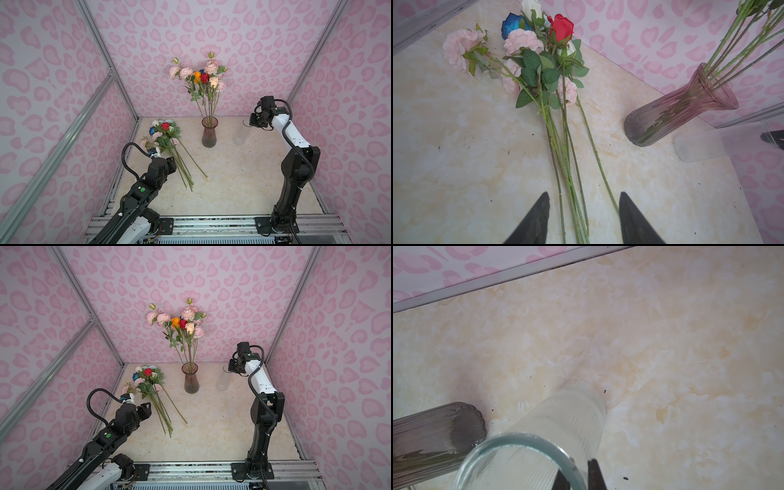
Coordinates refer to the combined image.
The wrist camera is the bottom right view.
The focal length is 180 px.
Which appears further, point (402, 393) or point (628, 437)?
point (402, 393)

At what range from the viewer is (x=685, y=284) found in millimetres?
266

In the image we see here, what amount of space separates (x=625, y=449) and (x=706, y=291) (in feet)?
0.787

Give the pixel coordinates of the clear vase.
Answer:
[566,418]

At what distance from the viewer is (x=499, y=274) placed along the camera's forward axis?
1.087 ft

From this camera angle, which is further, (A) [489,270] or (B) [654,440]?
(A) [489,270]

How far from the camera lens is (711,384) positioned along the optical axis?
25.1cm

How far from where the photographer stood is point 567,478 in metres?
0.079

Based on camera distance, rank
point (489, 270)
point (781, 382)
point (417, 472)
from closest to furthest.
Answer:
point (417, 472)
point (781, 382)
point (489, 270)

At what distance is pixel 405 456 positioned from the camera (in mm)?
199

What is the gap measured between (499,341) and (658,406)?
28.1cm

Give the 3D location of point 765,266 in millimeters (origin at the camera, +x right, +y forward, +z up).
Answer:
(231, 251, 125)

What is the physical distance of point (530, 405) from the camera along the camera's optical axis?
295 mm

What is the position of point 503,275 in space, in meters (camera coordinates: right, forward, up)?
(-0.162, 0.329, 0.165)

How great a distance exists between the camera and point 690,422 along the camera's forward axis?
0.825 feet

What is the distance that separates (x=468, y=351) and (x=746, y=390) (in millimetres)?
444

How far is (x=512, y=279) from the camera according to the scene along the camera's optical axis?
324mm

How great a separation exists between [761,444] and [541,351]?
0.322m
